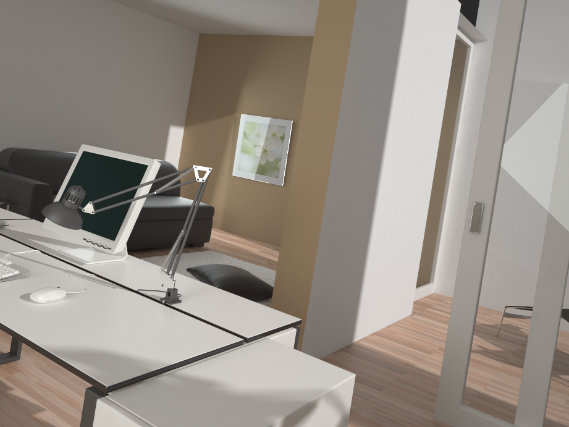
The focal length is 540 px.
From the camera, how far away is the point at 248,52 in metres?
7.01

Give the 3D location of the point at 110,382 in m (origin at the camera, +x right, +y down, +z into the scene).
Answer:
(-0.38, 0.36, 1.24)

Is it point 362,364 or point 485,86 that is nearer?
point 362,364

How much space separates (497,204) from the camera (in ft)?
9.02

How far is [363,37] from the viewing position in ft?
10.3

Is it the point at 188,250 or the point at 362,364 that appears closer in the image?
the point at 362,364

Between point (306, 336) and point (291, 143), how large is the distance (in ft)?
12.3

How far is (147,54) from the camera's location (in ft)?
22.4

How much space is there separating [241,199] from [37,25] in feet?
10.3

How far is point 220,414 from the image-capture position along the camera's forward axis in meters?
1.22

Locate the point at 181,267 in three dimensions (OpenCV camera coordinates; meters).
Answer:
(-0.92, 0.47, 4.96)

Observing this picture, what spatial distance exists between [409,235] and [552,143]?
6.28ft

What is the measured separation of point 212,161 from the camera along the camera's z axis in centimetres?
737

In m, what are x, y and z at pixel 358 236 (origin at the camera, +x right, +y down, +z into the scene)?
(0.48, 0.14, 3.61)

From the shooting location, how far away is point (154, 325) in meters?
1.61

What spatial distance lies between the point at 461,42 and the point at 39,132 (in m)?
4.52

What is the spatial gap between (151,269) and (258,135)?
4.87m

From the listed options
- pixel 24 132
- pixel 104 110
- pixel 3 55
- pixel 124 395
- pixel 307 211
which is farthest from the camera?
pixel 104 110

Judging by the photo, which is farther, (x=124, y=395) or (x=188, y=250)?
(x=188, y=250)

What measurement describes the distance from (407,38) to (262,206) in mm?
3625

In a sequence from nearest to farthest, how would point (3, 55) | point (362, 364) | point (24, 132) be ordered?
point (362, 364), point (3, 55), point (24, 132)

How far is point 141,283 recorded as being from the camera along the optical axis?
1.98 m

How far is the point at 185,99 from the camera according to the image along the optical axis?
7.54 meters
